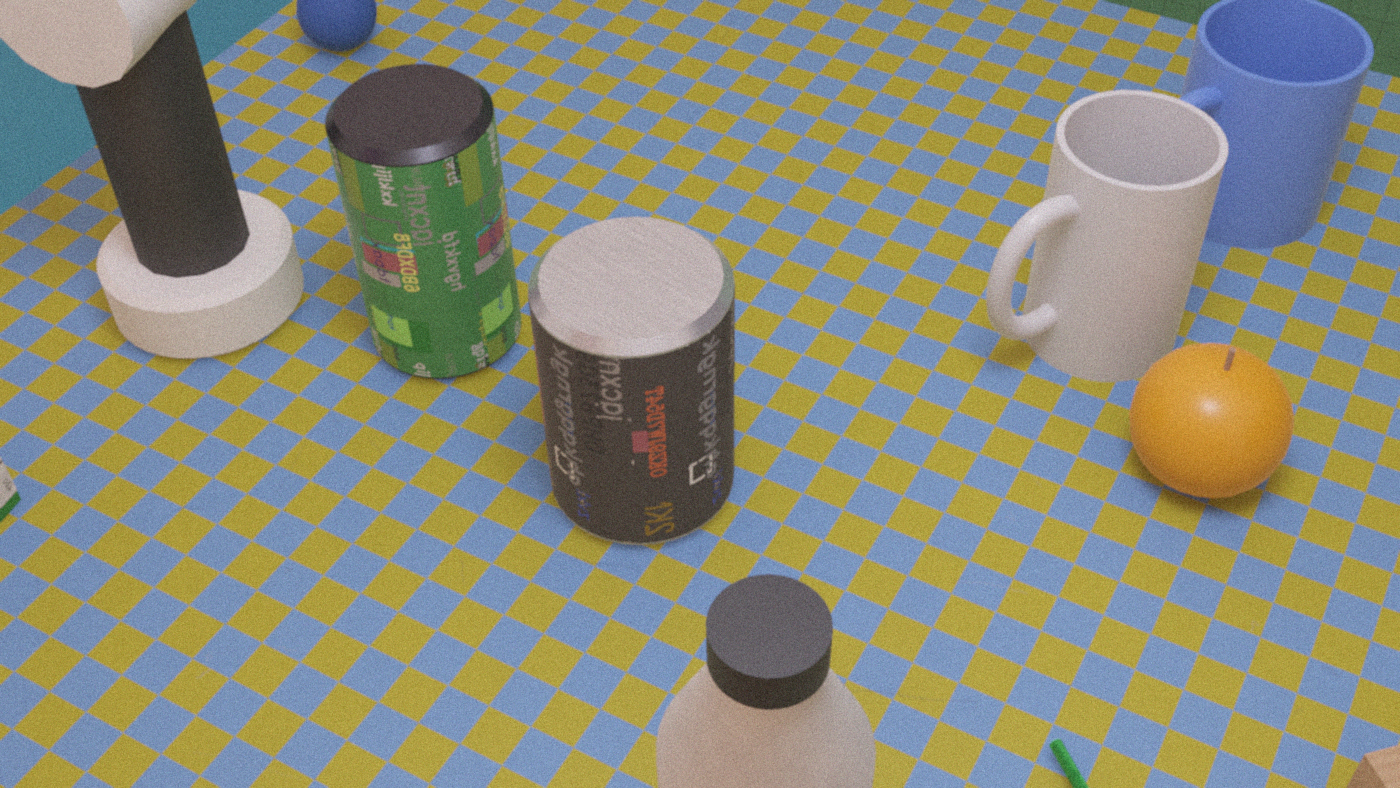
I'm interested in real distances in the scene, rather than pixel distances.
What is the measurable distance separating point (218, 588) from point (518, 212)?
24.6 cm

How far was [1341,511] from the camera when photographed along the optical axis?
61.5 centimetres

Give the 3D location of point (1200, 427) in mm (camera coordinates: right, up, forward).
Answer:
(188, -13, 584)

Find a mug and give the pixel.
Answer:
(1112, 235)

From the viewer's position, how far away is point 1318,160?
69.6 cm

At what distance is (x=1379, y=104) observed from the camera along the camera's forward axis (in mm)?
807

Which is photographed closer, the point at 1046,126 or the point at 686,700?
the point at 686,700

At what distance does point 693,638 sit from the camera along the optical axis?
1.893 ft

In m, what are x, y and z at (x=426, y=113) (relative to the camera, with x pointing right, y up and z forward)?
(-0.106, 0.109, 0.604)

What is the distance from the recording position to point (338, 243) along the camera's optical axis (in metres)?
0.740

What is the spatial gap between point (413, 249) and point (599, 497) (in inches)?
4.96

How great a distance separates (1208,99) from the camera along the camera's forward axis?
680 mm

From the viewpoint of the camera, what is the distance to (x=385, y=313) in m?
0.649

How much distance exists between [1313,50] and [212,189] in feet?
1.638

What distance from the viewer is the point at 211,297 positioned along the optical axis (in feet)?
2.175

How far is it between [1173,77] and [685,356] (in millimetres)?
416

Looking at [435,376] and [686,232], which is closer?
[686,232]

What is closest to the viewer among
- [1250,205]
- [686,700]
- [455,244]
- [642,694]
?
[686,700]
